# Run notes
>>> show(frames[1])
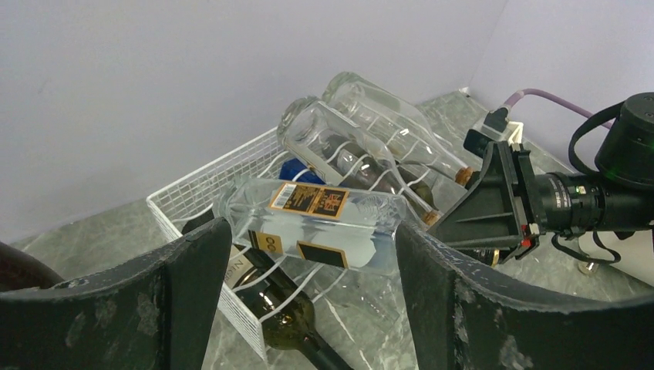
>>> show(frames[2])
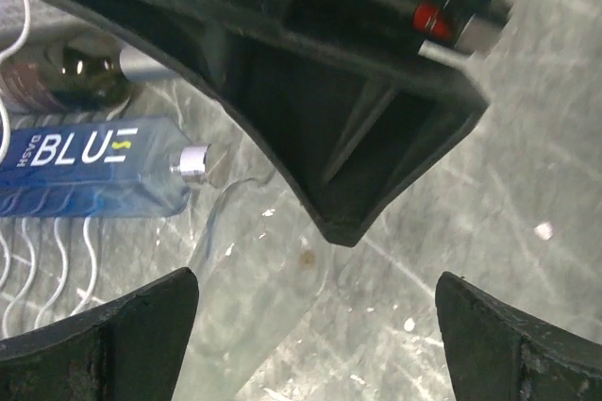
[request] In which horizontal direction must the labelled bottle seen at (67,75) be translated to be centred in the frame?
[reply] right
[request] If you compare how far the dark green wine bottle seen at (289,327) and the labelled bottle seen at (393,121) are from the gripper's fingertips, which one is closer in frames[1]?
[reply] dark green wine bottle
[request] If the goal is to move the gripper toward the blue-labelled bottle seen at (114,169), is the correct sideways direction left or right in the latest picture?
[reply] left
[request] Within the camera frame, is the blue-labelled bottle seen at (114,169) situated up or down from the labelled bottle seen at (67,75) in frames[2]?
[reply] down
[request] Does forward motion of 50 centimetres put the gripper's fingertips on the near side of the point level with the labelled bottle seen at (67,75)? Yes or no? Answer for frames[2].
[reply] no
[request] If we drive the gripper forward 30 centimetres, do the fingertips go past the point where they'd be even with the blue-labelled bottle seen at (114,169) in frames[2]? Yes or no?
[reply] yes
